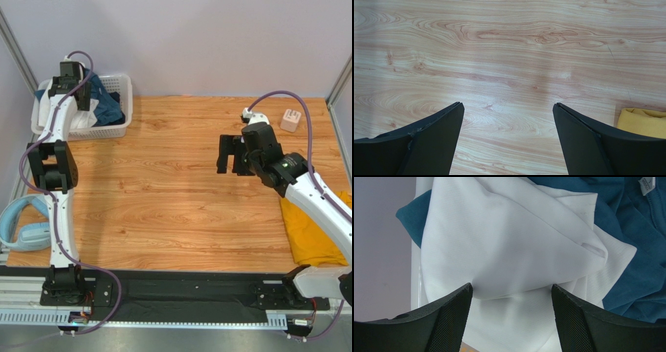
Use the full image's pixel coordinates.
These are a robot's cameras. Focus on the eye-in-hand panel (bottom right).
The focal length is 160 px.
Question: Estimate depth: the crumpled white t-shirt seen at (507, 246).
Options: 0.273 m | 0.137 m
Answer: 0.137 m

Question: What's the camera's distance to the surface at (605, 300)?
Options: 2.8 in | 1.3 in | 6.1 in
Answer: 6.1 in

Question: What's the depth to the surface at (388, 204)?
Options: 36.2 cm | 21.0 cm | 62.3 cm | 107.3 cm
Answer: 21.0 cm

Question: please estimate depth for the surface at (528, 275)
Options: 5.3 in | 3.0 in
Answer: 5.3 in

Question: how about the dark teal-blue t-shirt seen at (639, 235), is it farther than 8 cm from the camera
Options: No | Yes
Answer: Yes

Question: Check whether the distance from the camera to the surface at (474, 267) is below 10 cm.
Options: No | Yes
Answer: No

